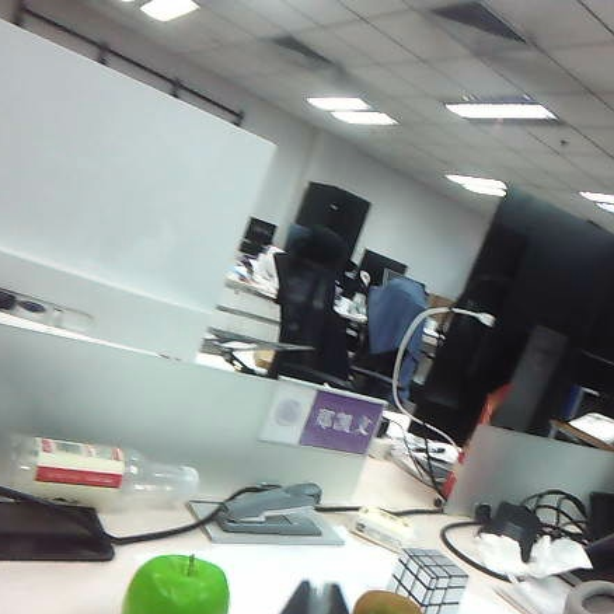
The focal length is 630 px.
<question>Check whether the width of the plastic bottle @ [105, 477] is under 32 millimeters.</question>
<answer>no</answer>
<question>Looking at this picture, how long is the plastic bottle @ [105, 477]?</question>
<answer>Estimated 196 millimeters.</answer>
